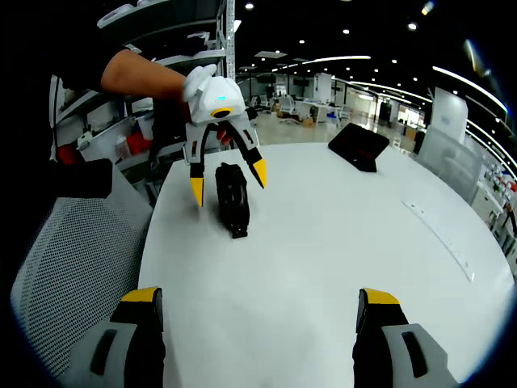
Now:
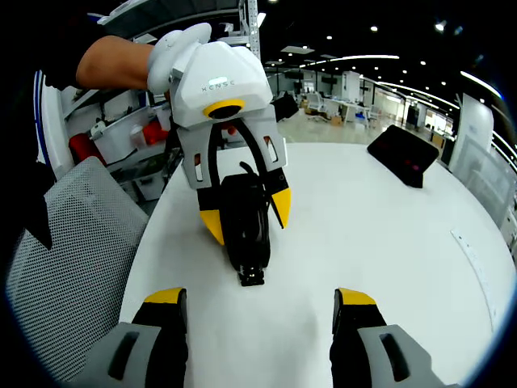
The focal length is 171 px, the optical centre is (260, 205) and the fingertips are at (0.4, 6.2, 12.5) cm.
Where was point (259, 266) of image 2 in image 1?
[243, 224]
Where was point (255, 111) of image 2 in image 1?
[236, 115]
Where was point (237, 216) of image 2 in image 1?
[226, 184]
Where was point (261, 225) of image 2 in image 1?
[242, 195]
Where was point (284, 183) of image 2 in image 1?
[259, 156]
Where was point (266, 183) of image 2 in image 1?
[247, 157]
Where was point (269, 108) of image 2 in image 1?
[244, 113]
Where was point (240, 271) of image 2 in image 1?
[231, 226]
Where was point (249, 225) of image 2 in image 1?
[235, 194]
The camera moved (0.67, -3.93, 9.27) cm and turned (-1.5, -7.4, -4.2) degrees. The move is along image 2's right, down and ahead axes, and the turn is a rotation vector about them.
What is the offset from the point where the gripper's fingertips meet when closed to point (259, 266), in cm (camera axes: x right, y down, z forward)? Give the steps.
Match in image 1: (243, 224)
Lens distortion: small
Without the rotation = (243, 224) rotated by (1.5, 7.4, 4.2) degrees = (264, 219)
Parallax in y = 219 - 266 = -47 px
Pixels from centre = 219 - 205 = 14 px
Depth = (focal length × move down - pixels from centre × move ahead) / parallax = (171 × (-3.93) - 14 × 9.27) / (-47) = (-672.03 - 129.78) / (-47) = -801.81 / (-47) = 17.1 cm
Right of the camera ≈ -0.1 cm
Down from the camera ≈ 6.4 cm
Offset = (right, down, depth) - fingertips = (-0.1, 6.4, 17.1) - (0.4, 6.2, 12.5) = (-0.5, 0.2, 4.6) cm
If I closed now, would that point be between the fingertips? no
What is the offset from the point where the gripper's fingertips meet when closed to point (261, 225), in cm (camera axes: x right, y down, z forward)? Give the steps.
Match in image 1: (242, 195)
Lens distortion: small
Without the rotation = (242, 195) rotated by (1.5, 7.4, 4.2) degrees = (265, 190)
Parallax in y = 190 - 225 = -35 px
Pixels from centre = 190 - 205 = -15 px
Depth = (focal length × move down - pixels from centre × move ahead) / parallax = (171 × (-3.93) - (-15) × 9.27) / (-35) = (-672.03 - (-139.05)) / (-35) = -532.98 / (-35) = 15.2 cm
Right of the camera = (x - centre x) × depth / focal length = (261 - 260) × 15.2 / 171 = 0.1 cm
Down from the camera = (y - centre y) × depth / focal length = (225 - 205) × 15.2 / 171 = 1.8 cm
Offset = (right, down, depth) - fingertips = (0.1, 1.8, 15.2) - (0.4, 6.2, 12.5) = (-0.3, -4.4, 2.7) cm
If I closed now, would that point be between the fingertips? no
